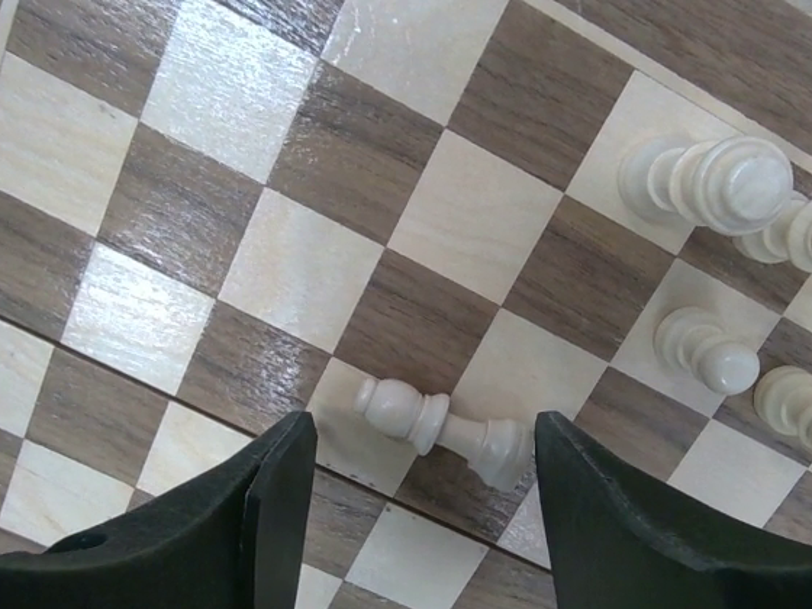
Looking at the image, does the chessboard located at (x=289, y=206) sit to the right of the end effector? Answer yes or no.
Answer:
no
How far is the pale pawn located at (x=412, y=416) from the end of the gripper fingers?
Answer:
0.6 centimeters
What advance is still needed to bring the fingertips level with the chessboard?
Answer:
3.5 centimeters
